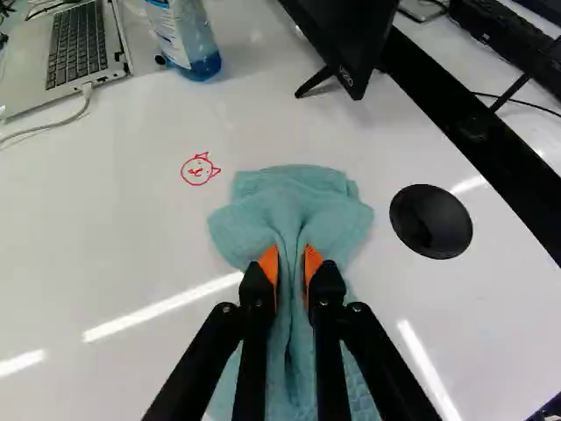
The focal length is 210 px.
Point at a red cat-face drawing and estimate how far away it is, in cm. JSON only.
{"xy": [200, 169], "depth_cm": 26.4}
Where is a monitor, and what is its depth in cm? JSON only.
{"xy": [346, 39], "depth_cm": 22.5}
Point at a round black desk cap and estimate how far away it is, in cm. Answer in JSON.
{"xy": [430, 221], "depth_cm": 23.2}
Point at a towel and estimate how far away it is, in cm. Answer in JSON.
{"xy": [294, 203], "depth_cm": 22.1}
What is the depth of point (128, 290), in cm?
20.8
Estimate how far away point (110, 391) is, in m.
0.175
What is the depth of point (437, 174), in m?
0.258
